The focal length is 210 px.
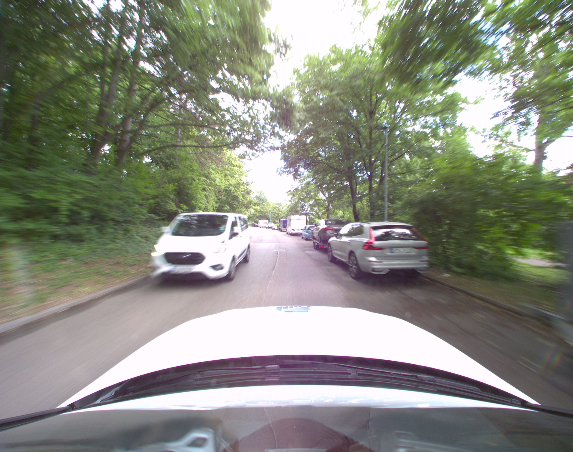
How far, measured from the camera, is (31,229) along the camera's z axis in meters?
5.61

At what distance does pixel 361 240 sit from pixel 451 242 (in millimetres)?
3152

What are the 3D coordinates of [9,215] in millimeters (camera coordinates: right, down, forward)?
(-6655, -204, 5074)

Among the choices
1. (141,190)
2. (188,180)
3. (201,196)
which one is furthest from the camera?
(188,180)

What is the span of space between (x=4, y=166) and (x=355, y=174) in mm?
13716

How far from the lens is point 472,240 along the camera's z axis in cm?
580

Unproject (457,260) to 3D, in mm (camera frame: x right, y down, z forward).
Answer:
(4653, 995, 5958)

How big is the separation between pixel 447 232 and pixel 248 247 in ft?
22.6

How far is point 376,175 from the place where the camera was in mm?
13848

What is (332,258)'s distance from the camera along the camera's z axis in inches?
345

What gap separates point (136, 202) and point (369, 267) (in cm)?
988

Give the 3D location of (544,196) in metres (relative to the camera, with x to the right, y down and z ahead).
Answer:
(6.52, -0.72, 5.50)

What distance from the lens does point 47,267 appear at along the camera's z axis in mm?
5023

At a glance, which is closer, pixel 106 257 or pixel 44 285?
pixel 44 285

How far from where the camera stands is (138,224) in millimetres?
10822

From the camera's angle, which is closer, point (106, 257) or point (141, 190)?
point (106, 257)

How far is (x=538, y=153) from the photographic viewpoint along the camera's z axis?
50.8 ft

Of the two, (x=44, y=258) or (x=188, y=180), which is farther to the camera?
(x=188, y=180)

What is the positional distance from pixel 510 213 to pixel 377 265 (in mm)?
3407

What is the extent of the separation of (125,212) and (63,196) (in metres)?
3.69

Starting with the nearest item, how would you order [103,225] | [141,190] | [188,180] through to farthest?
[103,225], [141,190], [188,180]

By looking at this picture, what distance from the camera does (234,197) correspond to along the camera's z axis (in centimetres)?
2733

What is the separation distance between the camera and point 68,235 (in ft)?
20.3
